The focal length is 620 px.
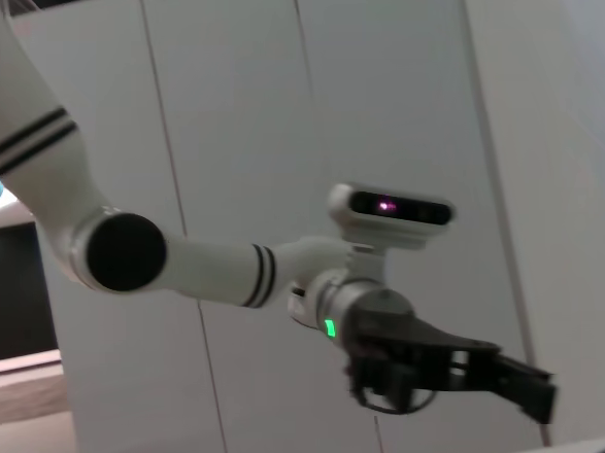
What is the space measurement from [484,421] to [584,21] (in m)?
0.88

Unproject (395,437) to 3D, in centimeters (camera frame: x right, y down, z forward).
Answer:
(21.2, 48.2, 143.0)

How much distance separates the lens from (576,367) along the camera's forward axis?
115.2 cm

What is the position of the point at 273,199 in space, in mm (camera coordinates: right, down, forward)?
(-68, -64, 1463)

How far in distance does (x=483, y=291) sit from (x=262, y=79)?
704mm

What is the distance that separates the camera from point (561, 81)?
3.317 feet

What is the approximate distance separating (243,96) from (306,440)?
819 millimetres

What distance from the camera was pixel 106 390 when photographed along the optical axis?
152.0 cm

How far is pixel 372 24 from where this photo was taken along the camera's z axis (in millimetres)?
1436

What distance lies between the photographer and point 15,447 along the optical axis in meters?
3.73

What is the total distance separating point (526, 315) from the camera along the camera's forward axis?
1.36m

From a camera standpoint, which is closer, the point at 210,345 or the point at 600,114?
the point at 600,114

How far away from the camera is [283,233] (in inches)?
57.47

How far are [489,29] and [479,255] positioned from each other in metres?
0.48

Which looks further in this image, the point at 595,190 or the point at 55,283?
the point at 55,283

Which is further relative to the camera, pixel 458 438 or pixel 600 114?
pixel 458 438

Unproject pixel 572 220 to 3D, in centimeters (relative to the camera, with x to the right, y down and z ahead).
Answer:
(45.6, -1.0, 106.0)

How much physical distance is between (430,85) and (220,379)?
839 mm

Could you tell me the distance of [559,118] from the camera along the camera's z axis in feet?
3.41

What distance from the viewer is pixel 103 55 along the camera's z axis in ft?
4.97

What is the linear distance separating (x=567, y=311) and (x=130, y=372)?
989mm
